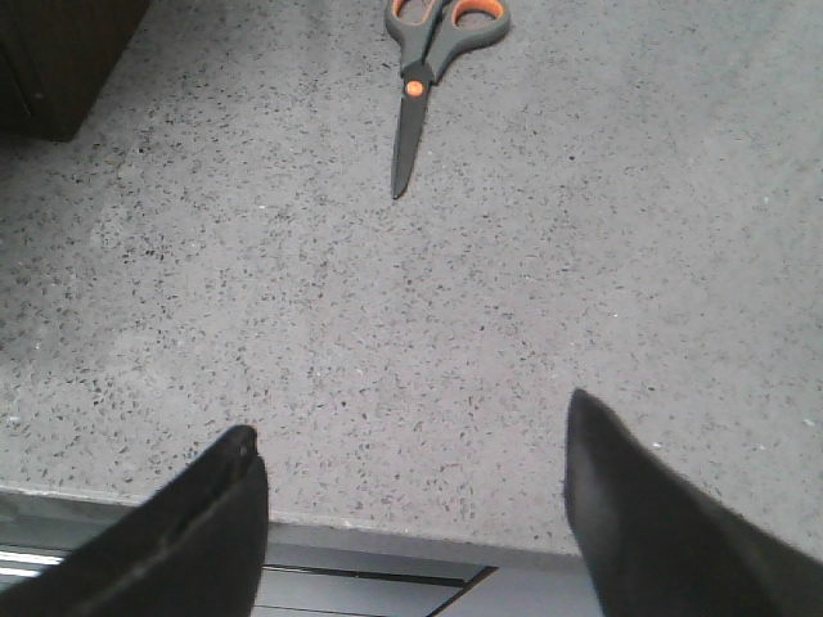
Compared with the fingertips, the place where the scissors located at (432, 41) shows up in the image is higher.
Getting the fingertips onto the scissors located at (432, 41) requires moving 10 millimeters to the right, 79 millimeters up and 328 millimeters forward.
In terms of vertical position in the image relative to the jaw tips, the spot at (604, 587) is further down.
